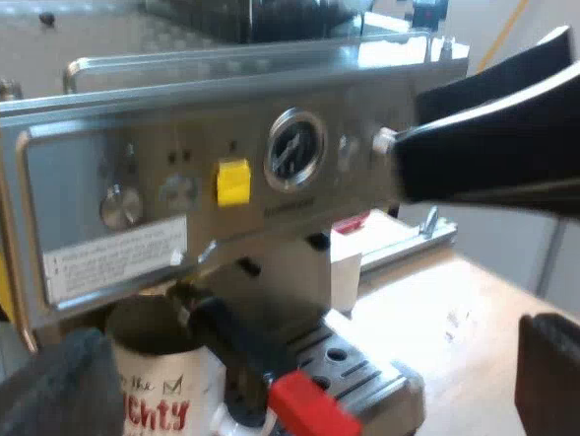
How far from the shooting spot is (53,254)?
25.8cm

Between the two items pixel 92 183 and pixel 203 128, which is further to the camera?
pixel 203 128

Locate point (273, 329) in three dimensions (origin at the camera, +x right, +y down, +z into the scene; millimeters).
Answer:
(-15, 102, 540)

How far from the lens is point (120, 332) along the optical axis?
1.273 ft

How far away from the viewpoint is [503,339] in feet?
2.198

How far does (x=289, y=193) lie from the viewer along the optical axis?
0.340 metres

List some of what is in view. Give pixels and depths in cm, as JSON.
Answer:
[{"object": "espresso machine", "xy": [178, 148], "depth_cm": 27.9}, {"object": "white mug", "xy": [163, 399], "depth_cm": 38.2}, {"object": "gauge", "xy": [294, 150], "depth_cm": 33.0}, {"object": "yellow button", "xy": [232, 181], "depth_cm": 30.3}, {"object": "bean hopper", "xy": [257, 5], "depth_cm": 36.2}]

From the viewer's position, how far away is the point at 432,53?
390 mm

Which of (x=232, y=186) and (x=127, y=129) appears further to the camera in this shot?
(x=232, y=186)

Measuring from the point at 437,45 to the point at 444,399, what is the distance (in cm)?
34.0

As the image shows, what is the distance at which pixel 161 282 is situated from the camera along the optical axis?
0.302m

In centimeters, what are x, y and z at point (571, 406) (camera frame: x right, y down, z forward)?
(4.5, 3.0, 9.5)

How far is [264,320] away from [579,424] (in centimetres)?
44.3

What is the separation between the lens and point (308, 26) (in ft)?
1.277

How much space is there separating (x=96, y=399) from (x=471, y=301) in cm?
68.2

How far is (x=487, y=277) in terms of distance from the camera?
79.2 centimetres

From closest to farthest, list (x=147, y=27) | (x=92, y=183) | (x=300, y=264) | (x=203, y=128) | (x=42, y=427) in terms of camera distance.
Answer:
(x=42, y=427), (x=92, y=183), (x=203, y=128), (x=147, y=27), (x=300, y=264)

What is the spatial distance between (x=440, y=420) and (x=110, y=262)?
0.386 m
